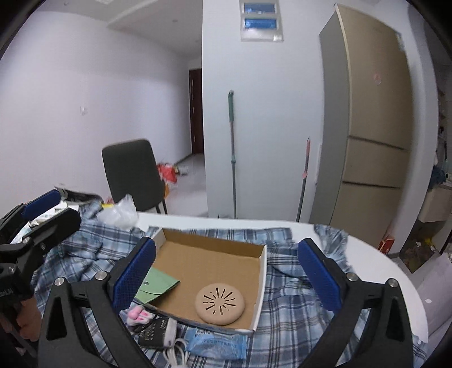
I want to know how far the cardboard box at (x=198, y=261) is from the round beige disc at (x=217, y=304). around 0.116 meters
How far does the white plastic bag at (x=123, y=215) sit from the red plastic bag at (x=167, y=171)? around 2.042 meters
